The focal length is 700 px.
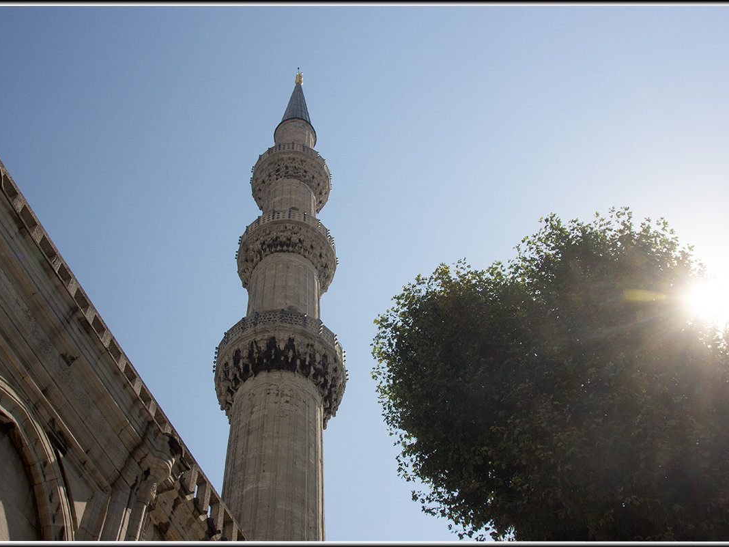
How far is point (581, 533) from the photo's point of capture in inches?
522

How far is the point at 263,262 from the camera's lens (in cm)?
2898

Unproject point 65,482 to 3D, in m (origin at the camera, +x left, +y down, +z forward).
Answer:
(3.98, 2.78, 9.36)

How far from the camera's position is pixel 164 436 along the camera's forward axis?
36.7ft

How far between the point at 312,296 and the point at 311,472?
7.70 m

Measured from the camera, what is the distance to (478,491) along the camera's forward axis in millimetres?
14303

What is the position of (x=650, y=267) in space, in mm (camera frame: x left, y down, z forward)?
(-6776, -145, 16537)

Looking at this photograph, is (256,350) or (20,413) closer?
(20,413)

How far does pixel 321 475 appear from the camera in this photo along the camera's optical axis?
23.0 meters

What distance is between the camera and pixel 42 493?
354 inches

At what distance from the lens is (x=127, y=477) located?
34.2 feet

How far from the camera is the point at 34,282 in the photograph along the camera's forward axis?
9628 mm

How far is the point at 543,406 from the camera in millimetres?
13775

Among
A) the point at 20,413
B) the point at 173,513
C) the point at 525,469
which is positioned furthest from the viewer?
the point at 525,469

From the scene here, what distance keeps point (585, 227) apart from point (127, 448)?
12.6m

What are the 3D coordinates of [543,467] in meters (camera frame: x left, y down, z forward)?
(-3.41, 3.69, 13.28)

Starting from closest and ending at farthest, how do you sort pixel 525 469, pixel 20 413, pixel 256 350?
pixel 20 413 < pixel 525 469 < pixel 256 350

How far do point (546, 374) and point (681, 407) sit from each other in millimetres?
2631

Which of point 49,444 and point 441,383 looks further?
point 441,383

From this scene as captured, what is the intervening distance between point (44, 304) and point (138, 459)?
9.20 ft

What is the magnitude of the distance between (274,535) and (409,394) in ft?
22.1

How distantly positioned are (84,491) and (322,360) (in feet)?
50.6

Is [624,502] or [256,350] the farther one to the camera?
[256,350]
